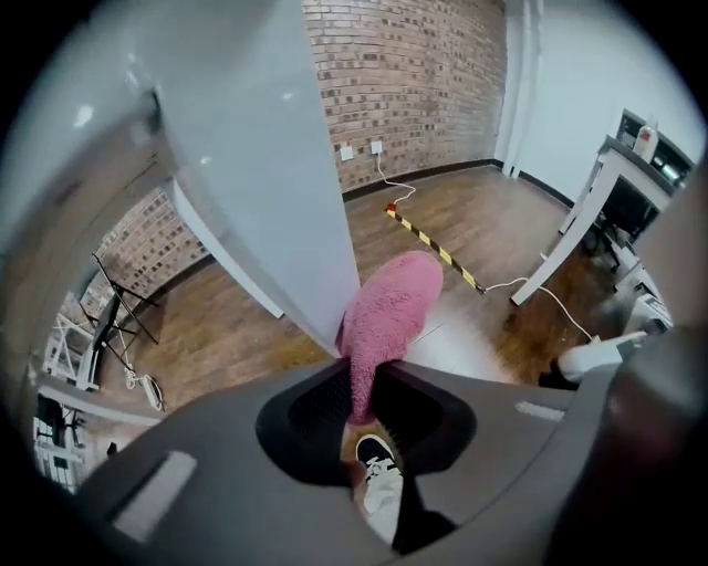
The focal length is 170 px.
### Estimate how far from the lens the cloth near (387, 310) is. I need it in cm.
11.0 centimetres

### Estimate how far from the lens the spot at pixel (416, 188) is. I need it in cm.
135.2 centimetres

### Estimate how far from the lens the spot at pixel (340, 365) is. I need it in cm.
9.1 centimetres

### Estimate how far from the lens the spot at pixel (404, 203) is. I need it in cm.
121.0 centimetres

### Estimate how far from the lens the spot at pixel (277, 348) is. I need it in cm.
66.5 centimetres

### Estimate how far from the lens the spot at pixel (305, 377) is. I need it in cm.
7.3 centimetres

